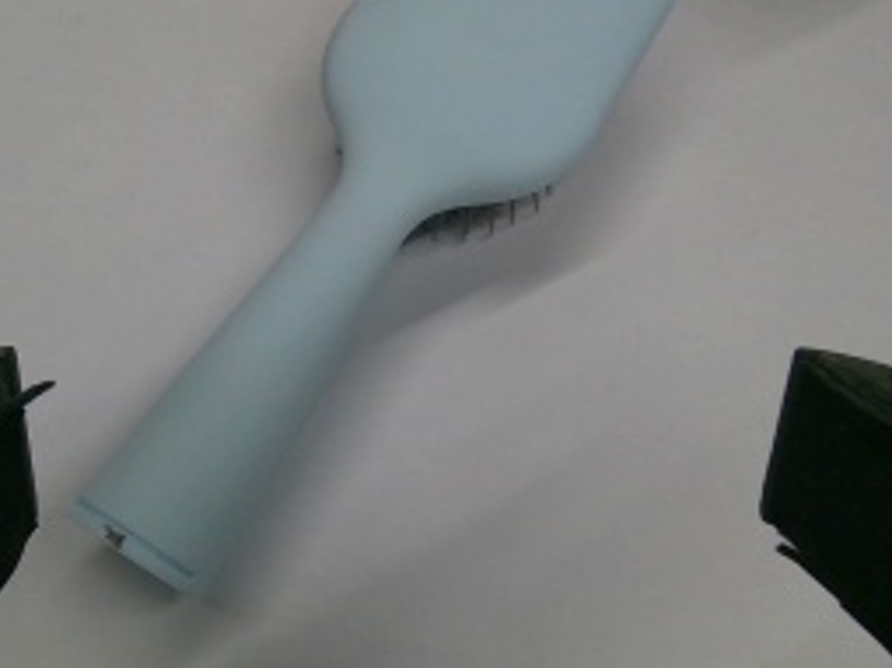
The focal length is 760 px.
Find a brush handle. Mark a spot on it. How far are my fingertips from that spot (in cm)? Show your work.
Where the fingertips would meet: at (417, 388), depth ≈ 11.2 cm
Brush handle: at (173, 498), depth ≈ 14.1 cm
Forward = object depth − fingertip depth = 14.1 − 11.2 = 2.9 cm
Right of the fingertips ≈ -4.3 cm
Down from the fingertips ≈ 2.1 cm
Distance = √(forward² + right² + down²) = √(2.9² + (-4.3)² + 2.1²) = 5.6 cm
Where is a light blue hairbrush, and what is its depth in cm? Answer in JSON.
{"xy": [487, 47], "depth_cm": 18.5}
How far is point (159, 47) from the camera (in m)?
0.233
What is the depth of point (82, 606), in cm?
15.8
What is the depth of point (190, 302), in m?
0.193
